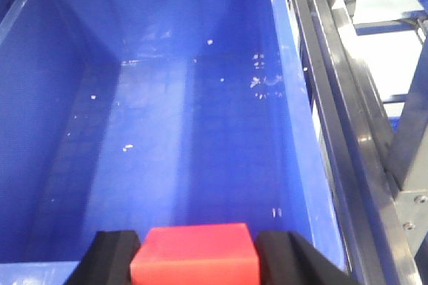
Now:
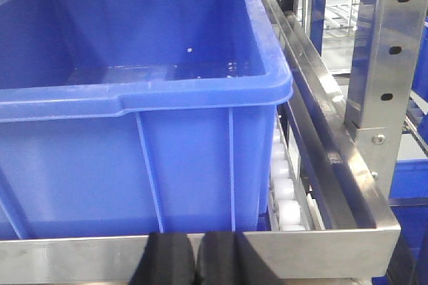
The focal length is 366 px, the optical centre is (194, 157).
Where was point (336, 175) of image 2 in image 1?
[373, 236]
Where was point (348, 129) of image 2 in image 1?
[388, 182]
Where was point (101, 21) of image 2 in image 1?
[111, 16]
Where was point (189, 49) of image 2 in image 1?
[210, 41]
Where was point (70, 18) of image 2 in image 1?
[76, 16]
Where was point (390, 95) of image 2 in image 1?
out of view
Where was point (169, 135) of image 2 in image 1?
out of view
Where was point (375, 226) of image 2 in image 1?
out of view
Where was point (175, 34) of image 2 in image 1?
[193, 27]
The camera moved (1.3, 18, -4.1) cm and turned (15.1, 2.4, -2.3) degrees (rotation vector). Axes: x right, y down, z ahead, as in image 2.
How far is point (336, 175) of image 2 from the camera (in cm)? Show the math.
Same point in image 1: (373, 236)
Lens distortion: small
Corrected for the turn = (373, 236) rotated by (-15.1, -2.4, 2.3) degrees = (366, 351)
Parallax in y = 351 - 175 = 176 px
Pixels from centre = 351 - 157 = 194 px
Depth = (focal length * move down - pixels from centre * move ahead) / parallax = (366 * 18 - 194 * (-4.1)) / 176 = (6588 - (-795.4)) / 176 = 7383.4 / 176 = 42.0 cm
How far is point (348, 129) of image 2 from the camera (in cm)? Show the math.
Same point in image 1: (388, 182)
Lens distortion: small
Corrected for the turn = (388, 182) rotated by (-15.1, -2.4, 2.3) degrees = (376, 289)
Parallax in y = 289 - 129 = 160 px
Pixels from centre = 289 - 157 = 132 px
Depth = (focal length * move down - pixels from centre * move ahead) / parallax = (366 * 18 - 132 * (-4.1)) / 160 = (6588 - (-541.2)) / 160 = 7129.2 / 160 = 44.6 cm
